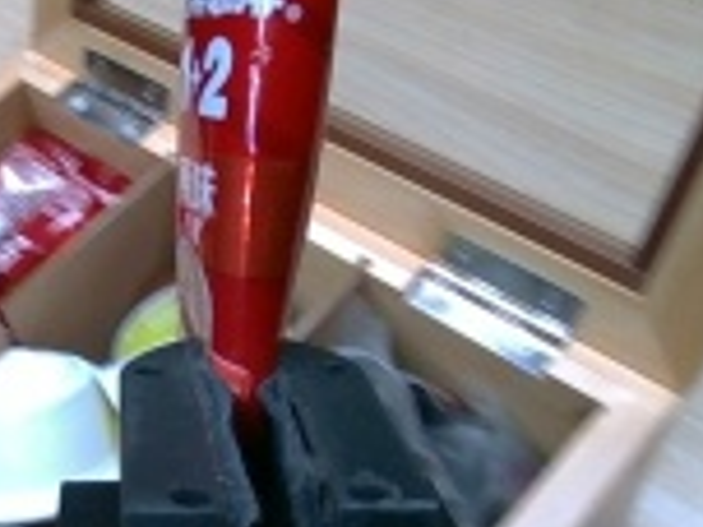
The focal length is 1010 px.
the surface at column 252, row 316 depth from viewpoint ... 10.5 cm
the surface at column 2, row 43 camera range ... 45.2 cm
depth at the surface at column 321, row 469 ... 8.1 cm
the surface at column 668, row 2 camera range ... 43.8 cm
d_depth(the surface at column 344, row 6, the surface at column 302, row 446) ... 36.3 cm
the surface at column 455, row 187 observed depth ... 25.9 cm
